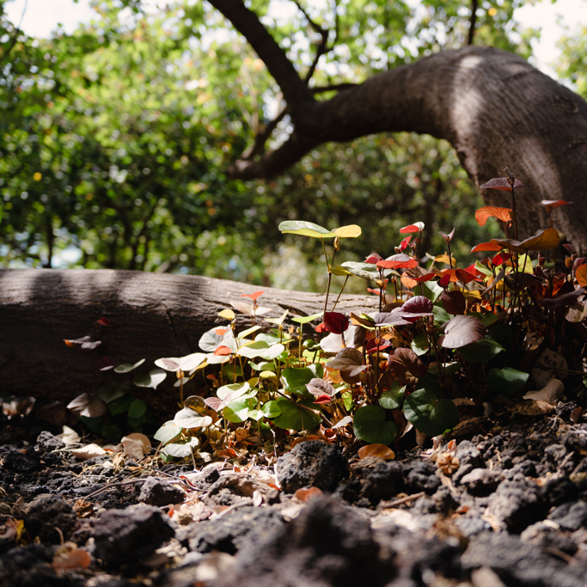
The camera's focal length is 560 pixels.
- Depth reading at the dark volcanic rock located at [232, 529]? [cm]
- I'd estimate 33.7 cm.
